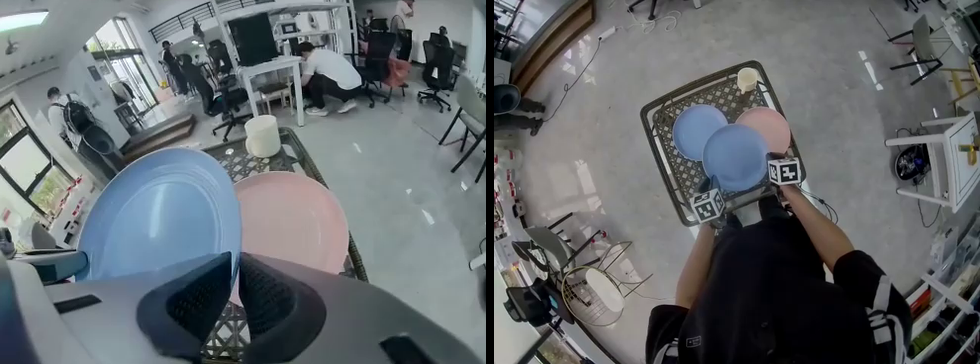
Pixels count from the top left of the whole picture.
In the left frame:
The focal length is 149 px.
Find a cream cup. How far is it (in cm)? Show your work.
Location: (262, 135)
Edges: (245, 140), (278, 134)
Apparent size = sqrt((278 - 245)^2 + (140 - 134)^2) = 34 px
Physical size ≈ 8.6 cm
Distance = focal length * physical size / apparent size = 149 * 8.6 / 34 = 37.7 cm
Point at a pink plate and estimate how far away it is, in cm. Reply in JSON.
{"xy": [297, 220], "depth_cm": 25.3}
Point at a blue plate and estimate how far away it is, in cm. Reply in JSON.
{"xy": [158, 209], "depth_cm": 15.3}
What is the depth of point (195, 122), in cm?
273.1
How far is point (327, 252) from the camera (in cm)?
18.3
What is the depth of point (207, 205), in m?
0.140
